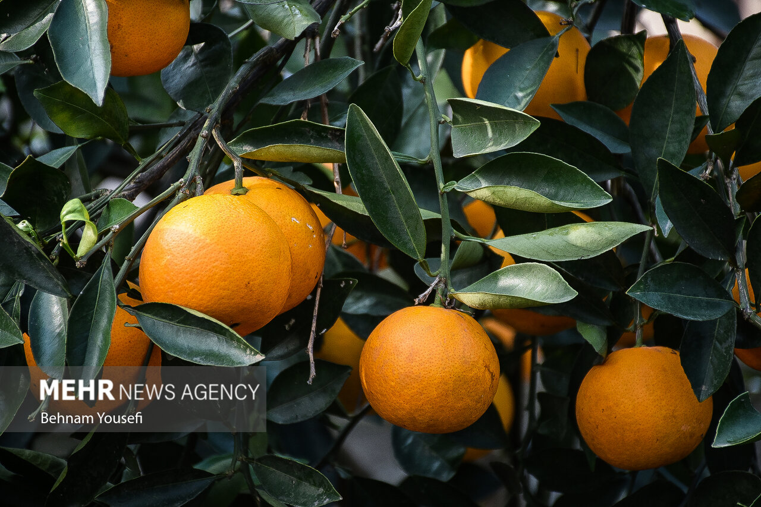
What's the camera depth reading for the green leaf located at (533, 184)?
55 centimeters
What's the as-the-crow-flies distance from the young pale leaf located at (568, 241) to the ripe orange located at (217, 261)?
18 centimeters
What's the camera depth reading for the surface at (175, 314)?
50 centimeters
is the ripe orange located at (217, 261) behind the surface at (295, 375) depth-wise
no
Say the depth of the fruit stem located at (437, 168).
56 centimeters
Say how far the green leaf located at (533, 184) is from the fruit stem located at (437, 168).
5 centimeters
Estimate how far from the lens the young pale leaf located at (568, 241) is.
53 centimeters
